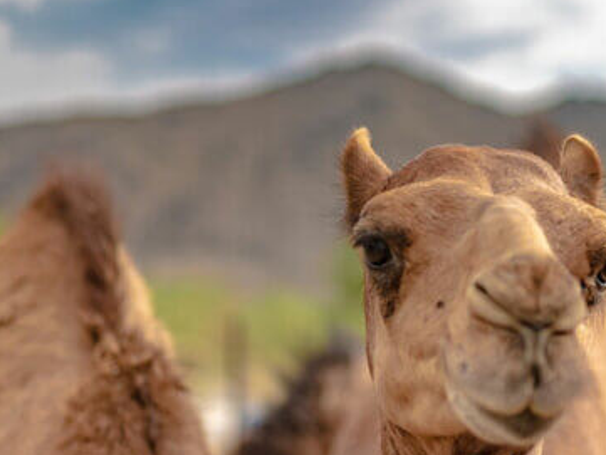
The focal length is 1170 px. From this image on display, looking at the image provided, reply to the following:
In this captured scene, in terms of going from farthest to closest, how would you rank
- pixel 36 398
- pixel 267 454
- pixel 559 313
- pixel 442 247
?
pixel 267 454, pixel 36 398, pixel 442 247, pixel 559 313

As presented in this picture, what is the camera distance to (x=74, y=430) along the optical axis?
146 inches

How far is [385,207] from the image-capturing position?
2412 millimetres

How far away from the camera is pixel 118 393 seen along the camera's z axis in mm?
3756

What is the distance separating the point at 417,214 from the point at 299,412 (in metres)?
3.78

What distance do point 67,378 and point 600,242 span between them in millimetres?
2336

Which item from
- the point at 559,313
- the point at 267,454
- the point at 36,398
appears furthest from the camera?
the point at 267,454

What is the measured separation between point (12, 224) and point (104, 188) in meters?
0.60

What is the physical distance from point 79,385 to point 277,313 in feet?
99.4

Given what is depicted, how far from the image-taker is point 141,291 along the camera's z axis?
475 cm

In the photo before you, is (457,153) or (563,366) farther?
(457,153)

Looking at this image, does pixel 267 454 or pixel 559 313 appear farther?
pixel 267 454

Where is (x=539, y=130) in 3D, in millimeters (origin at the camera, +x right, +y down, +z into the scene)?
(1178, -484, 5773)

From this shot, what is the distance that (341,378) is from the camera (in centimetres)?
636

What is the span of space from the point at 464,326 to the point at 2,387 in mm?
2776

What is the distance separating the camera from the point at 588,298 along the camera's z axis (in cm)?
242

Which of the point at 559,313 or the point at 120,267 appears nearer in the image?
the point at 559,313

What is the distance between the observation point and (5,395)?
4.30m

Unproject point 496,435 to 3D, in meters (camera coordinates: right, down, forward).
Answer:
(0.33, 0.35, 1.93)

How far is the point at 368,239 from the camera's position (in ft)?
8.00

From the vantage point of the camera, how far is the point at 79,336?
4269 millimetres

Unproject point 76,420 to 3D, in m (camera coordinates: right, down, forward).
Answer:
(-0.71, 0.61, 3.73)

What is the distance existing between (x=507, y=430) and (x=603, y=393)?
237 cm
